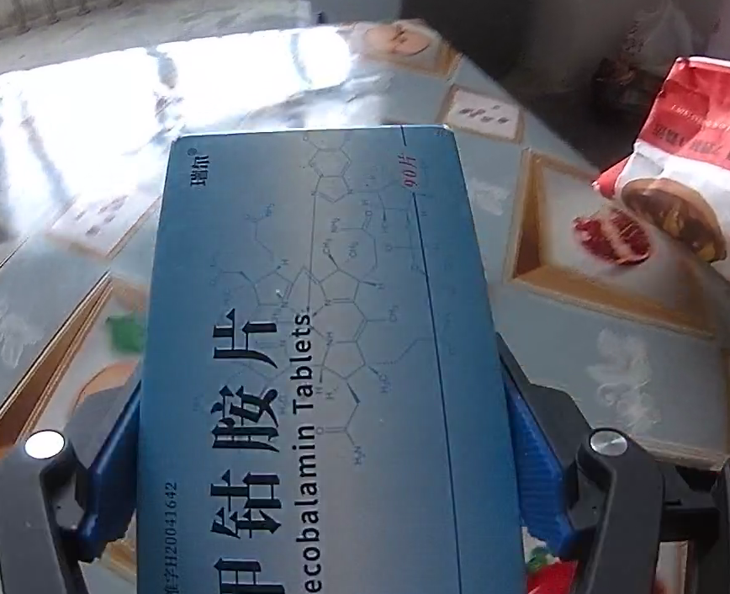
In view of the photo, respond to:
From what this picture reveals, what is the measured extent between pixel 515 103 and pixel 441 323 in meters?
0.360

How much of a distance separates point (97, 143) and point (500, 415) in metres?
0.369

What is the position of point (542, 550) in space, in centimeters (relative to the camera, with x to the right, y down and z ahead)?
(7.4, 10.7, 18.8)

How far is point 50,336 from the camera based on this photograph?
0.239m

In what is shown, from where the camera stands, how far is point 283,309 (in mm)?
100

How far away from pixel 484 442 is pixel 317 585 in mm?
38

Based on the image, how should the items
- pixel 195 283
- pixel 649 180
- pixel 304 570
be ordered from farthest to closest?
1. pixel 649 180
2. pixel 195 283
3. pixel 304 570

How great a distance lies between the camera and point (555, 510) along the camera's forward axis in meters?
0.075

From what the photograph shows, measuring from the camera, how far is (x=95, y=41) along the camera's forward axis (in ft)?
5.178

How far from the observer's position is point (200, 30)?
159.7cm

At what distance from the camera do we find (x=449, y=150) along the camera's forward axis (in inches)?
4.68

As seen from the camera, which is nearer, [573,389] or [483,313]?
[483,313]

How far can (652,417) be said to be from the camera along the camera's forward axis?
22.6 cm

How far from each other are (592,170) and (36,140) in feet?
1.450

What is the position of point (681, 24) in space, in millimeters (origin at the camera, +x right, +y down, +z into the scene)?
(1004, -783, 1216)

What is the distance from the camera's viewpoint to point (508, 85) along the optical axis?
1.366 meters

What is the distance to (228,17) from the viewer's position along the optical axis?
5.533 feet

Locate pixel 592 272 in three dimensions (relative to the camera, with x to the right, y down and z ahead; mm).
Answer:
(134, -11, 285)

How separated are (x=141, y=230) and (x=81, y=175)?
0.285 feet

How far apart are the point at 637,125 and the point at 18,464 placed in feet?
5.024

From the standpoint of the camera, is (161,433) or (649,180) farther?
(649,180)

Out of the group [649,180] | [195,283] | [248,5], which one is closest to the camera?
[195,283]

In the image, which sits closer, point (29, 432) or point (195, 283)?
point (195, 283)
